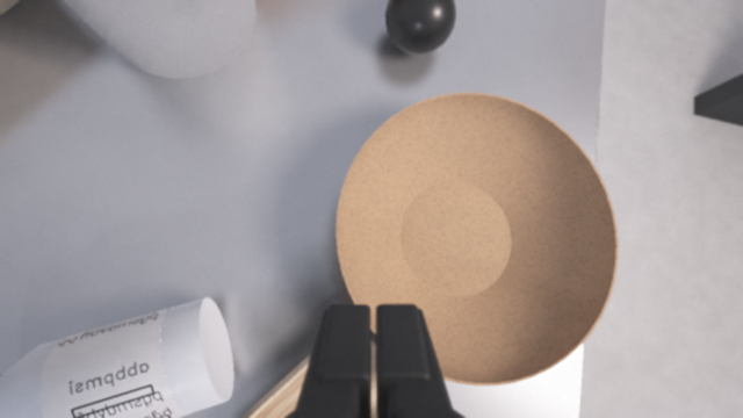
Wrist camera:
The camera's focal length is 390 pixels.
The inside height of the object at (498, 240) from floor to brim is 3.7 cm.
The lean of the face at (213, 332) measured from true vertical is 0 degrees.
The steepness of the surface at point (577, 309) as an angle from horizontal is 57 degrees.
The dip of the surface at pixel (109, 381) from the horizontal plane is 4 degrees.
